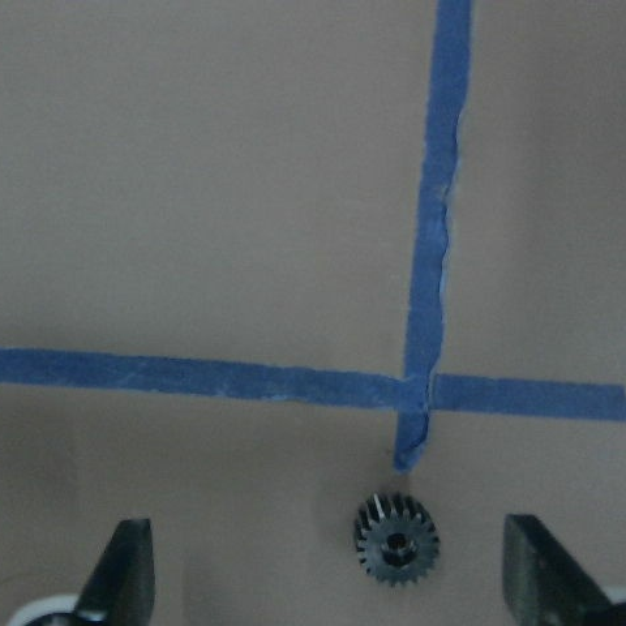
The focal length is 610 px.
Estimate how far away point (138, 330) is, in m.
0.160
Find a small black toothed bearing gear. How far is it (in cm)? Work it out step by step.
Location: (397, 540)
Edge pixels: (355, 541), (437, 536)
Size in the image = √((437 − 355)² + (541 − 536)²) = 82 px
True size ≈ 2.3 cm
Depth = focal length × true size / size in the image = 610 × 2.3 / 82 = 17.1 cm
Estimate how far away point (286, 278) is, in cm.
15.6
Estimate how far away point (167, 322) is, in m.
0.160
